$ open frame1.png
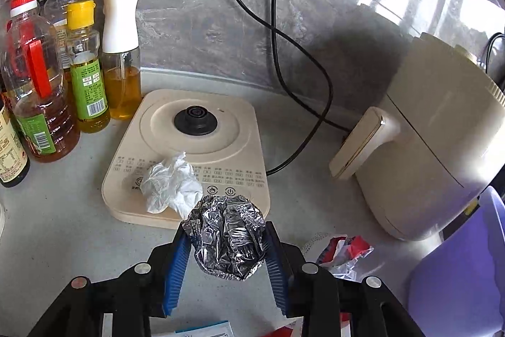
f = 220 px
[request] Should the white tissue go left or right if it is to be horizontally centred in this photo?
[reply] Right
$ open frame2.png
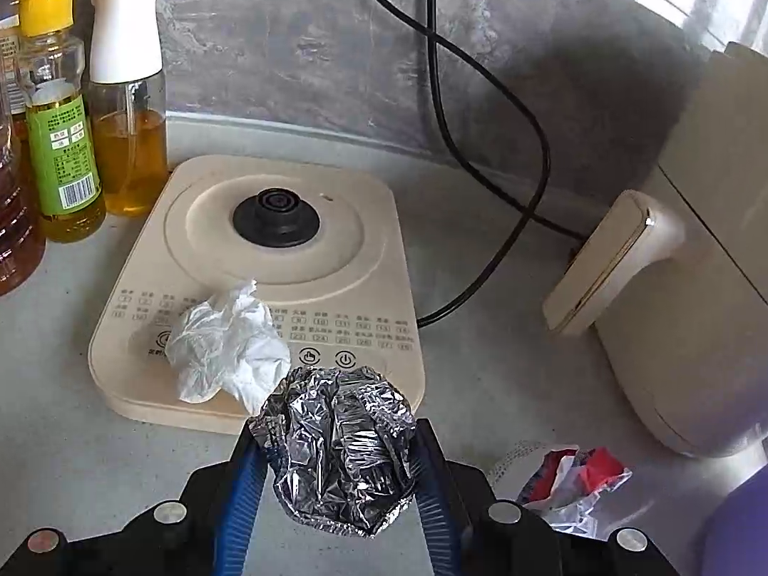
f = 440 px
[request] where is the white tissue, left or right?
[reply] Left
